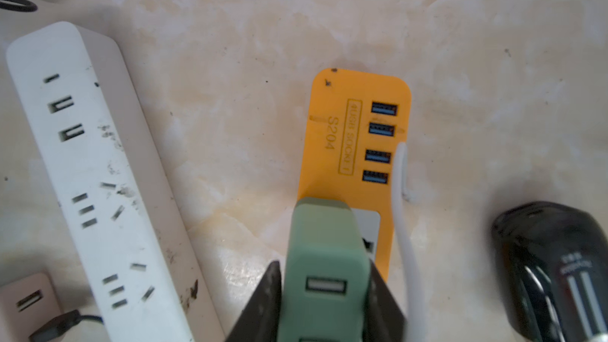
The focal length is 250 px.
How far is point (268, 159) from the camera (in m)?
0.15
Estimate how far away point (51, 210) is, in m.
0.15
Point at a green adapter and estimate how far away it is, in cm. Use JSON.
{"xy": [327, 259], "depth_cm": 7.7}
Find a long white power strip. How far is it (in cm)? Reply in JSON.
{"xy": [69, 72], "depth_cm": 12.7}
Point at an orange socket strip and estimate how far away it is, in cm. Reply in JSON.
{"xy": [360, 106], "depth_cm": 12.2}
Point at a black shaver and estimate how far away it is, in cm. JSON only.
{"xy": [570, 316], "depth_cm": 12.2}
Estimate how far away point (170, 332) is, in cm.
12.9
